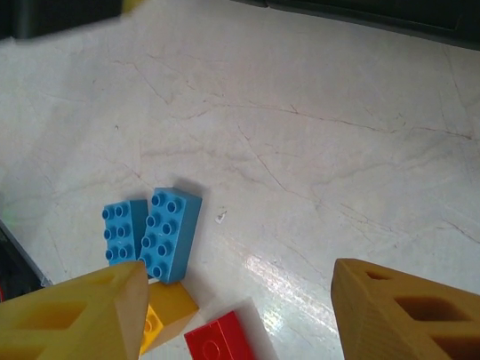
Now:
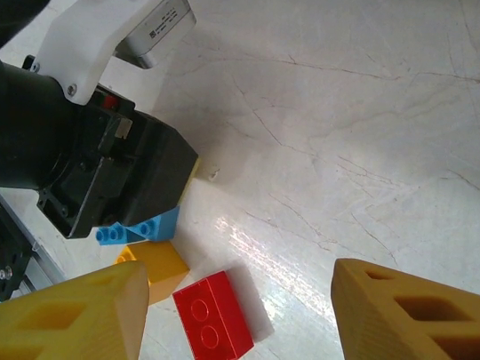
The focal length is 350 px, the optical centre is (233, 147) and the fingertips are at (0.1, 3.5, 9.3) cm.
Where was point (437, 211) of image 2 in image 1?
[435, 258]
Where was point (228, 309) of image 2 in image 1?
[237, 346]
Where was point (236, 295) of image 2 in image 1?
[245, 335]
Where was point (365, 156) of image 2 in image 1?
[366, 203]
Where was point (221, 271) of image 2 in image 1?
[231, 311]
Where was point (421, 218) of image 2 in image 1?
[420, 264]
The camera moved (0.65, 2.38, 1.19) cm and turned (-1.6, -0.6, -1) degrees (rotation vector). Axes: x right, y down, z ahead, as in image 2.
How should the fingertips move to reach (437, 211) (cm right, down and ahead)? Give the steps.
Same point in image 1: (435, 258)
Lens distortion: small
Corrected for the turn = (435, 258) rotated by (1.6, 0.6, 1) degrees = (436, 251)
Disparity in y = 251 − 211 = 40 px
Pixels from centre = 251 − 147 = 104 px
Depth = (focal length × move down − pixels from centre × move ahead) / disparity = (350 × 2.38 − 104 × 1.19) / 40 = (833 − 123.76) / 40 = 709.24 / 40 = 17.7 cm
Right of the camera ≈ 10.5 cm
Down from the camera ≈ 3.2 cm
From the fingertips = (right, down, depth) − fingertips = (10.5, 3.2, 17.7) − (0.1, 3.5, 9.3) = (10.4, -0.3, 8.4) cm
If I closed now, would that point be between the fingertips? no
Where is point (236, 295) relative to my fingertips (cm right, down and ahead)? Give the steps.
Same point in image 1: (245, 335)
Lens distortion: small
Corrected for the turn = (245, 335) rotated by (1.6, 0.6, 1) degrees = (245, 323)
Disparity in y = 323 − 295 = 28 px
Pixels from centre = 323 − 147 = 176 px
Depth = (focal length × move down − pixels from centre × move ahead) / disparity = (350 × 2.38 − 176 × 1.19) / 28 = (833 − 209.44) / 28 = 623.56 / 28 = 22.3 cm
Right of the camera = (x − centre x) × depth / focal length = (236 − 233) × 22.3 / 350 = 0.2 cm
Down from the camera = (y − centre y) × depth / focal length = (295 − 147) × 22.3 / 350 = 9.4 cm
From the fingertips = (right, down, depth) − fingertips = (0.2, 9.4, 22.3) − (0.1, 3.5, 9.3) = (0.1, 5.9, 13.0) cm
If I closed now, would that point be between the fingertips? no
